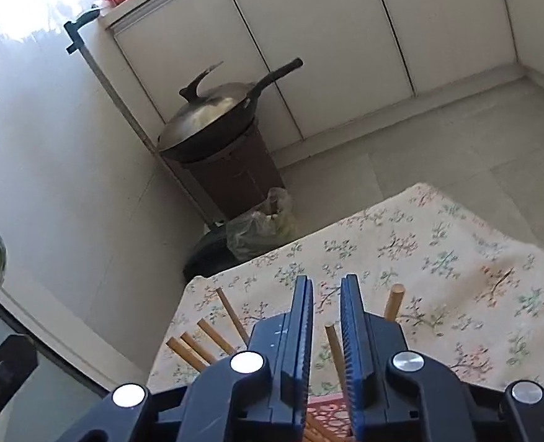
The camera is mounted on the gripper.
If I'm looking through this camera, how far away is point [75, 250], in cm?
71.3
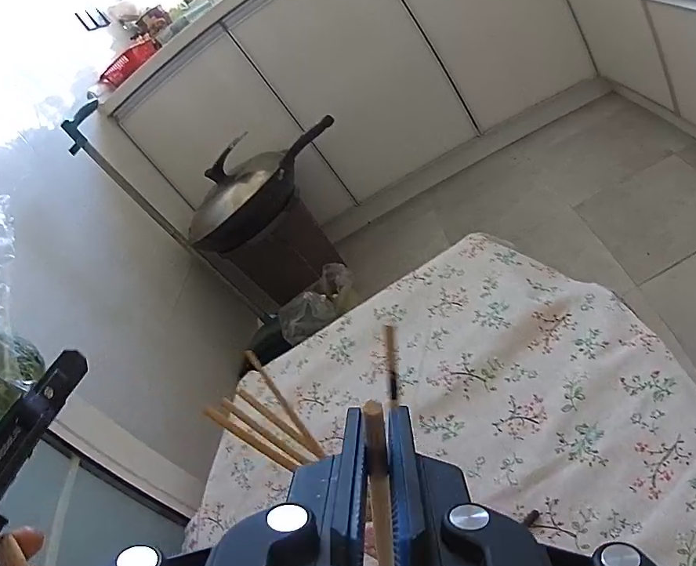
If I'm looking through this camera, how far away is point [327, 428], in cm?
57.3
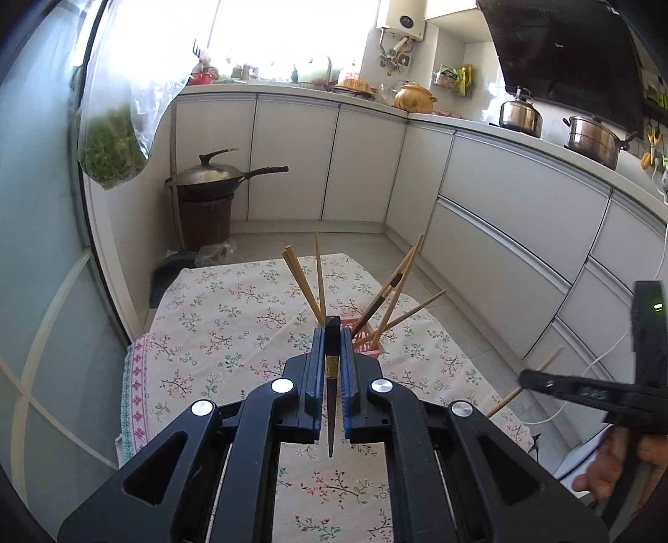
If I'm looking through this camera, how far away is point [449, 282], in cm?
107.2
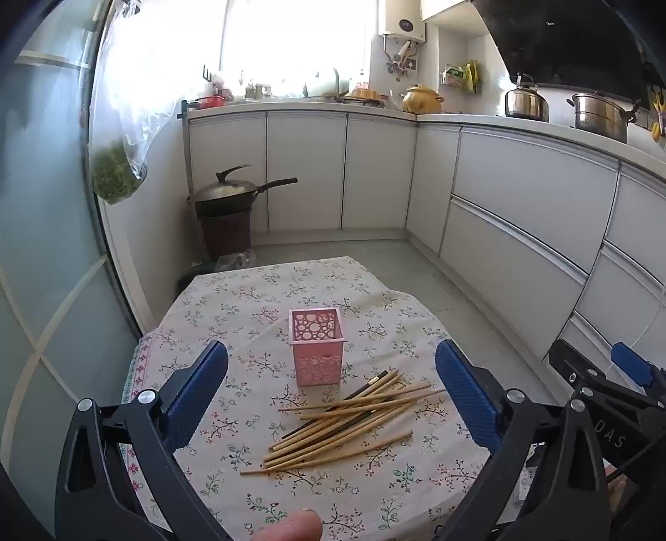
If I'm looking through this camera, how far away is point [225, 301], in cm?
54.0
